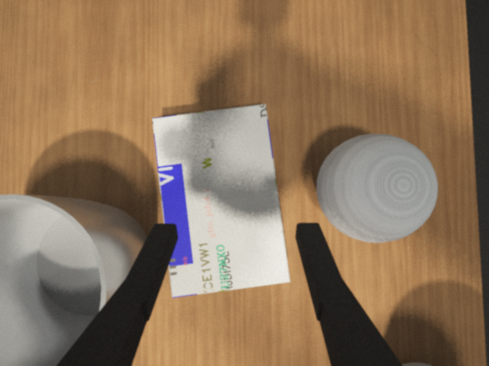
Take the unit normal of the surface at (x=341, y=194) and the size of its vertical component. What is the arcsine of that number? ~38 deg
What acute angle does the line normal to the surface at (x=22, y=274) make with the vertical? ~82 deg
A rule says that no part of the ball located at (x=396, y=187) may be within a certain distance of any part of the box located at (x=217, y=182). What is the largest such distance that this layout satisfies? ~2.5 cm
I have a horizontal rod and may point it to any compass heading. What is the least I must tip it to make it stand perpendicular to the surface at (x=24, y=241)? ~7 deg
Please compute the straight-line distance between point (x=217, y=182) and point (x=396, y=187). ~10.3 cm
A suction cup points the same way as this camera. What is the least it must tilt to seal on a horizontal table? ~4 deg
